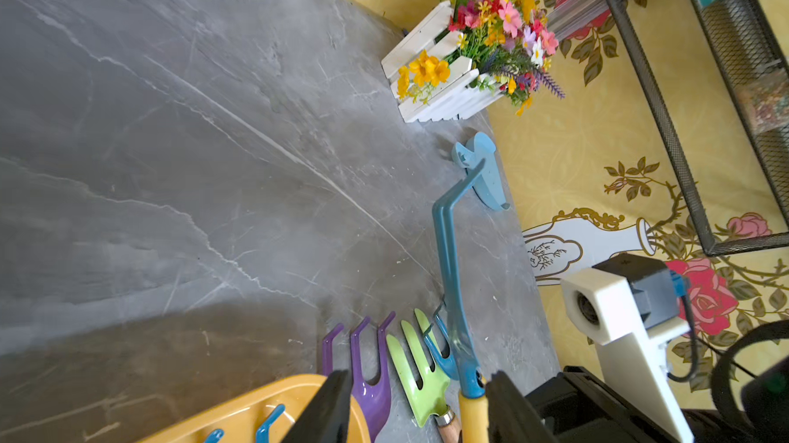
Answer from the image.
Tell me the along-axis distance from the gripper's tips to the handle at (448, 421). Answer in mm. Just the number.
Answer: 124
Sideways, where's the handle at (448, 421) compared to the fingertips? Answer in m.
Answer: right 0.036
